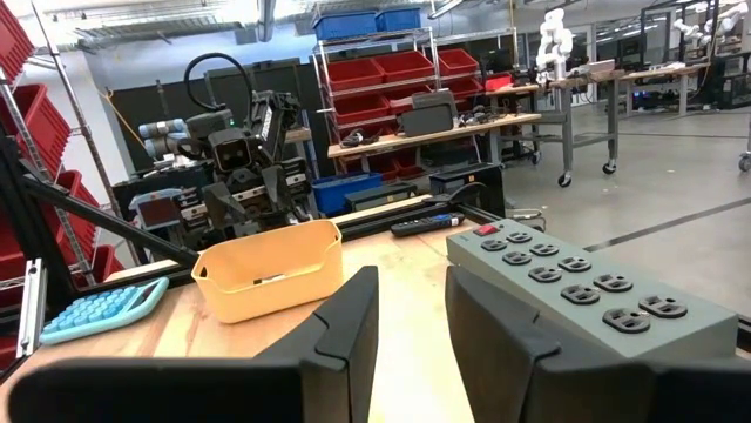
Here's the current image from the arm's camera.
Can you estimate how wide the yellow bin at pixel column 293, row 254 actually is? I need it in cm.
18.4

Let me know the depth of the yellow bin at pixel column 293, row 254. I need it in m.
0.615

